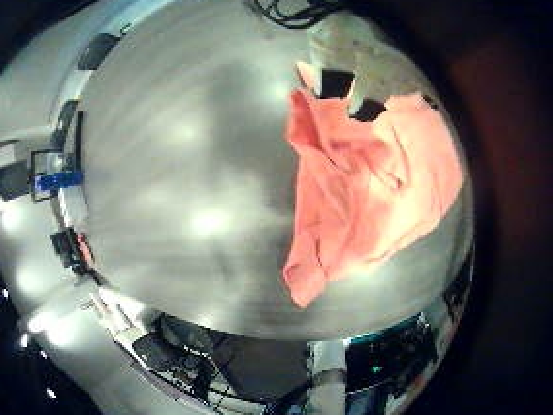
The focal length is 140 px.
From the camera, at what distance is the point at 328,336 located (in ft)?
0.830

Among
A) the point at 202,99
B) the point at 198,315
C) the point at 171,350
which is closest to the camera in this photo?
the point at 202,99

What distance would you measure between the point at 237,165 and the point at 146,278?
1.397 feet

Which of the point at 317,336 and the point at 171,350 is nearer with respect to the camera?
the point at 317,336

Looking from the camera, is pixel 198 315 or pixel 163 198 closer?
pixel 163 198

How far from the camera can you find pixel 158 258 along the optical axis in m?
0.260

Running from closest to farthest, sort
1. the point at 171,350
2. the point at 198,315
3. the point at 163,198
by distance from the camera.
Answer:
the point at 163,198
the point at 198,315
the point at 171,350

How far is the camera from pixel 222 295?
0.257 m

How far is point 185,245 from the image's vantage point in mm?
247

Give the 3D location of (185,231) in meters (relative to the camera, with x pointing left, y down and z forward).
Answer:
(0.175, 0.045, 0.242)

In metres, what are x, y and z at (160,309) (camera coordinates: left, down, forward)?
(0.357, 0.343, 0.296)

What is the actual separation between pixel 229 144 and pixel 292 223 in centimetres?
15.4

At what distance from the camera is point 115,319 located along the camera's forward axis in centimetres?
81.0

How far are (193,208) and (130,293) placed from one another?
53.8 centimetres

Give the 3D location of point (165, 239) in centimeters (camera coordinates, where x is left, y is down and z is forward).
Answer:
(23.8, 6.7, 24.9)

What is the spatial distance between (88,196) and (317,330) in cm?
92.3

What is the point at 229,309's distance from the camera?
26.1 cm

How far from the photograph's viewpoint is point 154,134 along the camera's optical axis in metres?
0.215

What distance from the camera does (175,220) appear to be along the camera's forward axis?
23.9cm

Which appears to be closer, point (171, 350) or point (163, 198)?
point (163, 198)

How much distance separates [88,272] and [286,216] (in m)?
5.210

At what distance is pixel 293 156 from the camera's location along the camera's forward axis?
211 millimetres

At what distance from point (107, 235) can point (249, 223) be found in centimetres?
55.2
